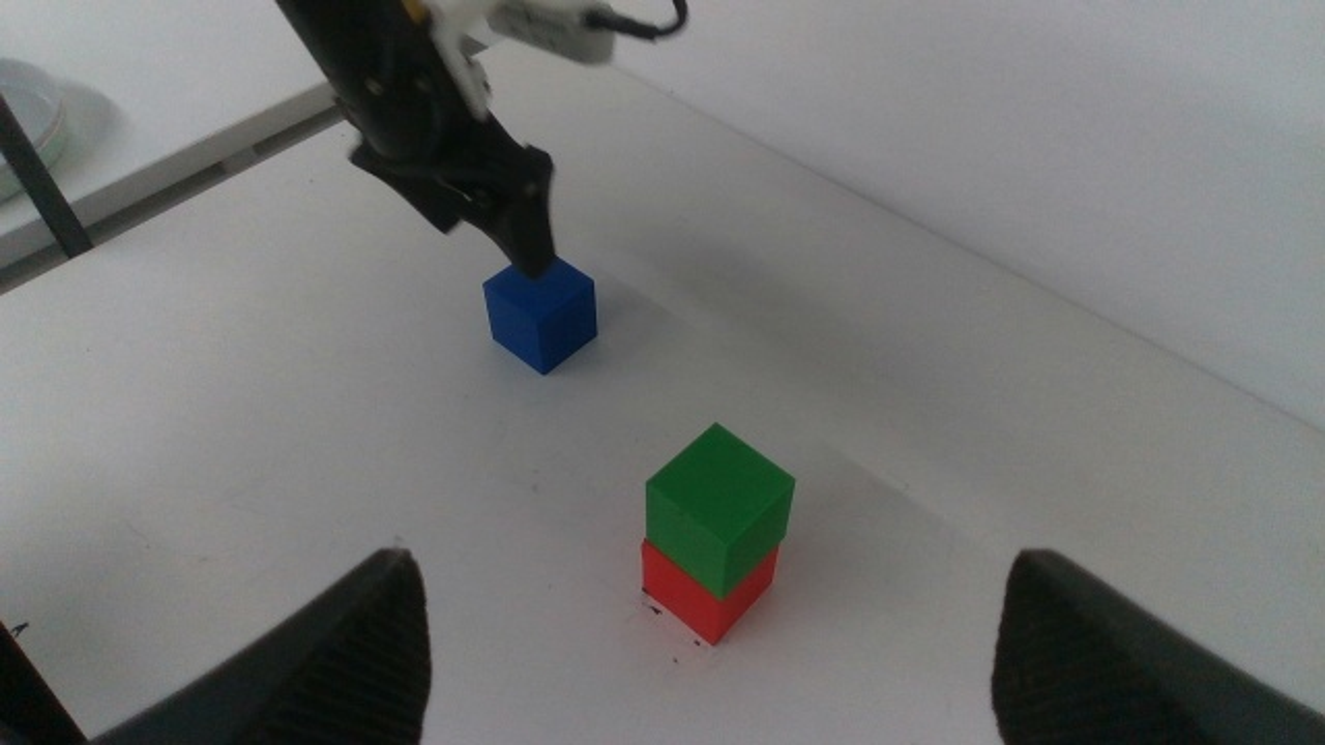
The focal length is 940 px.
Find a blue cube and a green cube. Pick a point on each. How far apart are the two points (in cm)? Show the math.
Blue cube: pixel (541, 313), depth ≈ 56.0 cm
Green cube: pixel (721, 499), depth ≈ 42.1 cm
Gap in the image plane ≈ 13.5 cm
Depth gap = 56.0 - 42.1 = 13.9 cm
Straight-line distance = √(gap in the image plane² + depth gap²) = √(13.5² + 13.9²) = 19.4 cm
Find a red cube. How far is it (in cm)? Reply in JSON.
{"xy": [700, 597], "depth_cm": 45.9}
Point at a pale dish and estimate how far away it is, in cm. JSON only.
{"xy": [38, 104], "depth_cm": 74.6}
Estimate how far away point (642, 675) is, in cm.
47.0
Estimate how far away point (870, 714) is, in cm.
46.1
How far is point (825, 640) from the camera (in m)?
0.48
